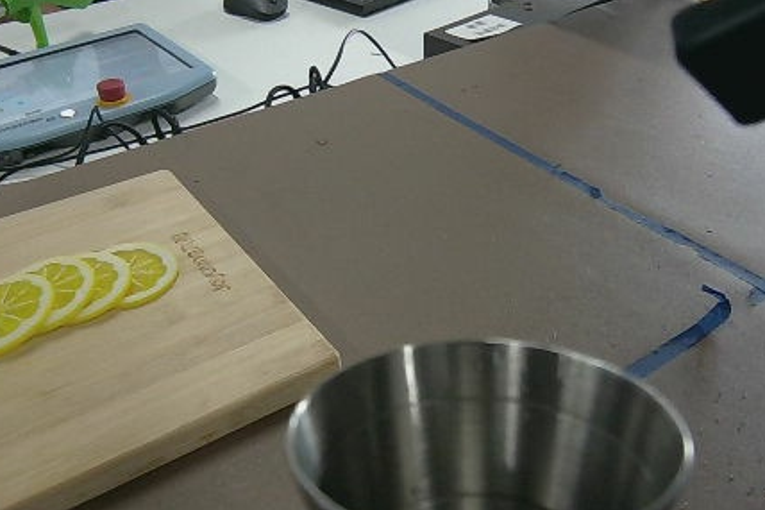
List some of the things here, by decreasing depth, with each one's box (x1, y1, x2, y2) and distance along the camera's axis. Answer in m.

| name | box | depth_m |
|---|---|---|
| lemon slice | [107, 242, 179, 310] | 0.473 |
| lemon slice | [68, 251, 130, 324] | 0.463 |
| lemon slice | [27, 256, 95, 331] | 0.454 |

